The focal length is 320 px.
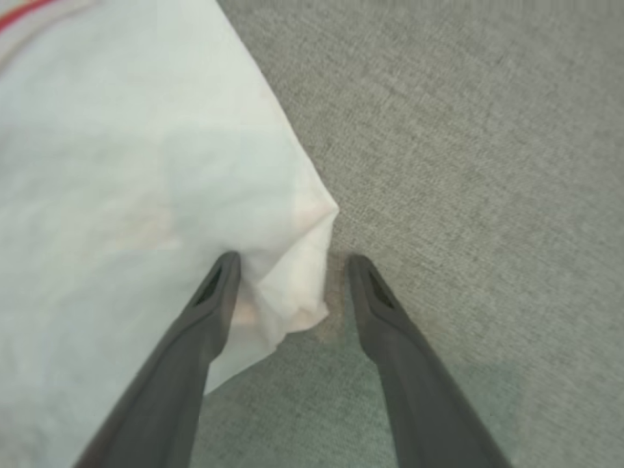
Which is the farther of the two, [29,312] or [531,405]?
[531,405]

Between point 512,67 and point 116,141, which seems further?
point 512,67

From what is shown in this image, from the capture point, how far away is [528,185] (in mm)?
110

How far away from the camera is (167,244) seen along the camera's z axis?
0.298ft

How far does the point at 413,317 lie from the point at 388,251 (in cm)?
2.3

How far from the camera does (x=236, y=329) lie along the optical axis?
0.316 ft

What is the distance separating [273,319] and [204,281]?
0.97 inches

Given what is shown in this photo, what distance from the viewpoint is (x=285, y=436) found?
101mm

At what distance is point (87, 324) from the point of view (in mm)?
88

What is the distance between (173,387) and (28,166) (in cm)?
7.5

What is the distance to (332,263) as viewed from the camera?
0.099 meters

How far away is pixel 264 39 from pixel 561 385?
0.499 ft

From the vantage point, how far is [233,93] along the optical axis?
0.089 meters

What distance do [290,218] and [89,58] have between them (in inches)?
2.83

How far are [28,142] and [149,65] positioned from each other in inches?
1.58

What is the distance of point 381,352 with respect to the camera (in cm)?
7.9

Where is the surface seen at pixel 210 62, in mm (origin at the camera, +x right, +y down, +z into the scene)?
(-29, -49, 87)

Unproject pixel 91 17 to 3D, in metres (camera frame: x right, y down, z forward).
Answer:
(-0.061, -0.060, 0.080)

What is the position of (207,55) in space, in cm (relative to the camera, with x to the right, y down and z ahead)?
(-3.0, -5.1, 8.7)

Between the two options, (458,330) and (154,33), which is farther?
(458,330)

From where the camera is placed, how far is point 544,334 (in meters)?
0.115
